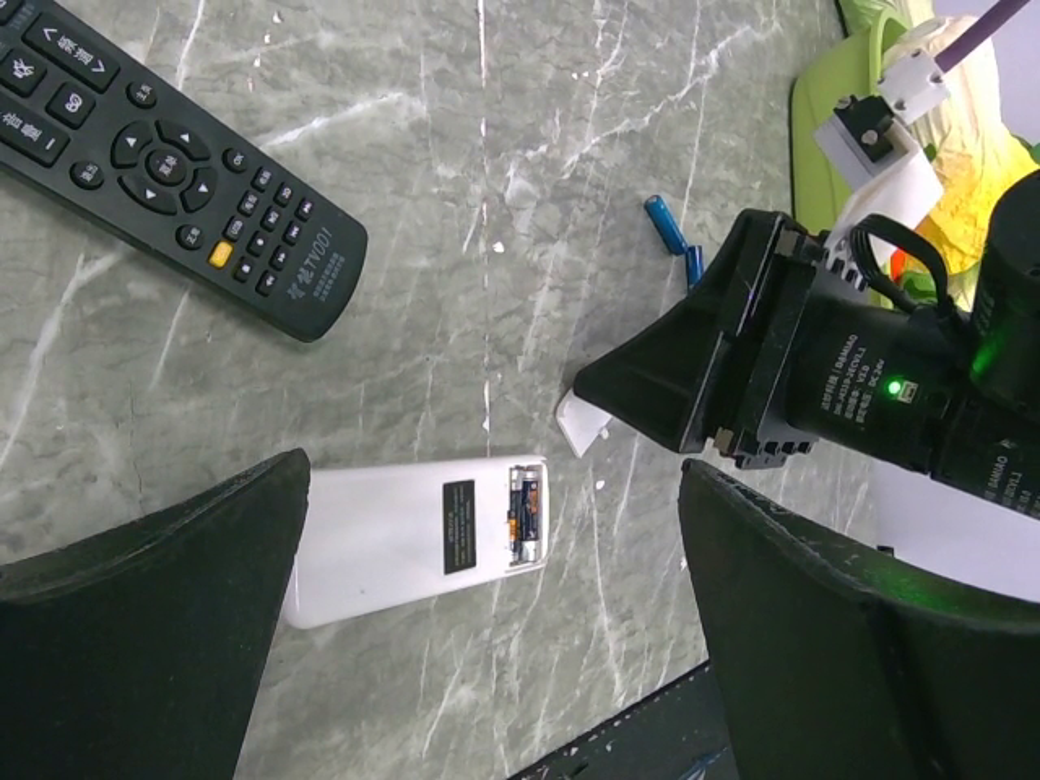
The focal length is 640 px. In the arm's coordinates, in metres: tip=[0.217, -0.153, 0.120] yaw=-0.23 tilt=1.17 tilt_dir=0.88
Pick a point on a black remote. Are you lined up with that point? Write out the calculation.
Black remote: at (99, 134)
Going straight down, the gripper lands at: (276, 460)
Offset right in the image ≈ -0.065 m
Offset up in the image ≈ 0.090 m
Image right, in the arm's axes = (cos(yaw), sin(yaw)) = (cos(-0.23), sin(-0.23)) = (0.974, -0.228)
Image up, in the arm's axes = (-sin(yaw), cos(yaw)) = (0.228, 0.974)
Move = offset right × image right + offset up × image up = -0.065 × (0.974, -0.228) + 0.090 × (0.228, 0.974) = (-0.043, 0.102) m
New position = tip + move = (0.217, -0.153) + (-0.043, 0.102) = (0.174, -0.051) m
Length of the move = √((-0.043)² + 0.102²) = 0.111 m
Lined up (within 0.02 m)? 0.111 ≥ 0.02, so no
